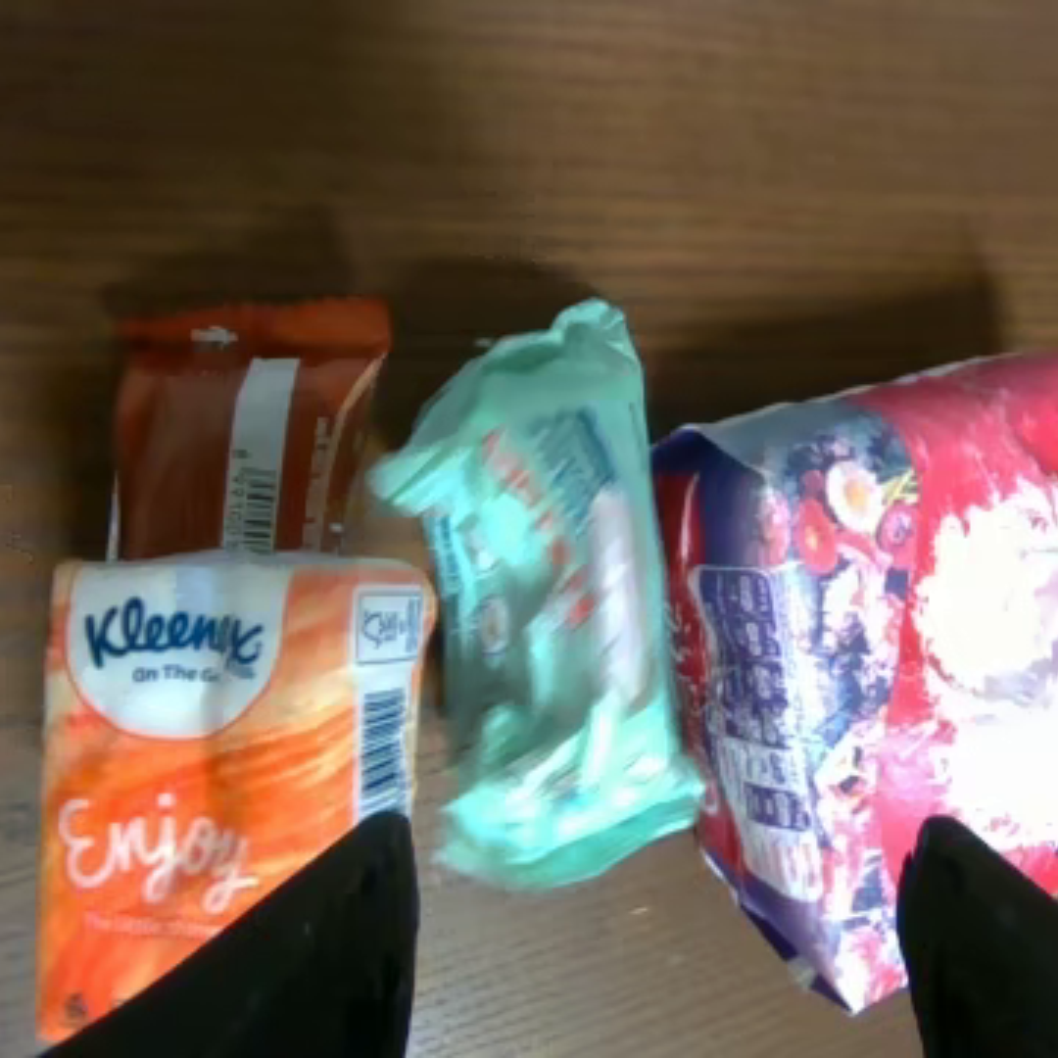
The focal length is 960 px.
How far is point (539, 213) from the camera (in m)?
0.227
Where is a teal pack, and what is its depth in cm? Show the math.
Location: (518, 474)
Opposite edges: (490, 350), (592, 875)
Span in the image = √((592 − 490)² + (875 − 350)²) = 535 px
Actual span ≈ 10.8 cm
Depth = focal length × actual span ÷ span in the image = 960 × 10.8 ÷ 535 = 19.4 cm
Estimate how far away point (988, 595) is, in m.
0.212
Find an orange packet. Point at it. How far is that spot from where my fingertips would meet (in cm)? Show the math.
Where the fingertips would meet: at (643, 869), depth ≈ 9.5 cm
Orange packet: at (230, 659), depth ≈ 15.1 cm
Ahead = object depth − fingertip depth = 15.1 − 9.5 = 5.6 cm
Right of the fingertips ≈ -6.6 cm
Down from the fingertips ≈ -1.3 cm
Straight-line distance = √(ahead² + right² + down²) = √(5.6² + (-6.6)² + (-1.3)²) = 8.8 cm
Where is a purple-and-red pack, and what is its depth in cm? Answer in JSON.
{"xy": [912, 524], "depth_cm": 20.4}
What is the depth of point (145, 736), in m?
0.149
